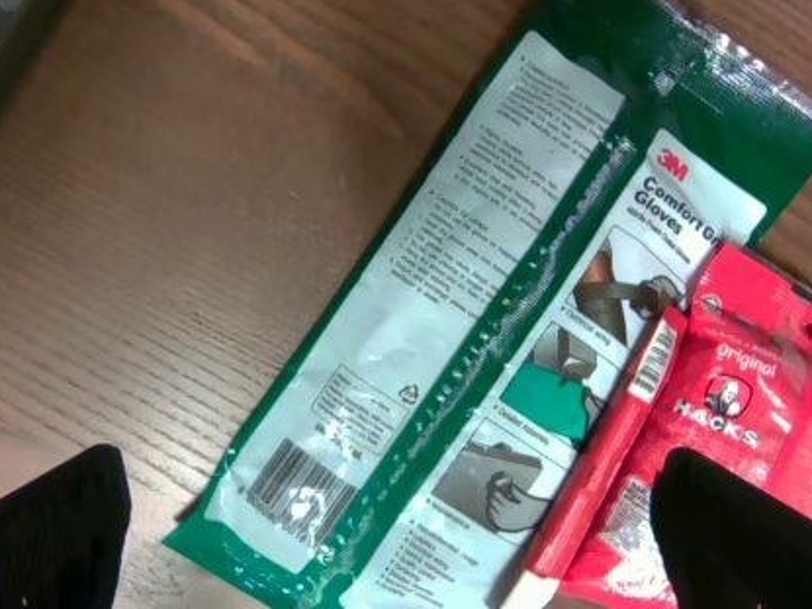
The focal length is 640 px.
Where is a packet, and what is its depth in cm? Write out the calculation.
Pixel: (631, 149)
Opposite edges: (378, 239), (601, 406)
Span in the image = sqrt((601 - 378)^2 + (406 - 239)^2) = 279 px
Actual span: about 11.4 cm
Depth = focal length * actual span / span in the image = 640 * 11.4 / 279 = 26.2 cm
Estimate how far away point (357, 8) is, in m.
0.27
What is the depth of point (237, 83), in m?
0.27
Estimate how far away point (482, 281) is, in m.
0.26
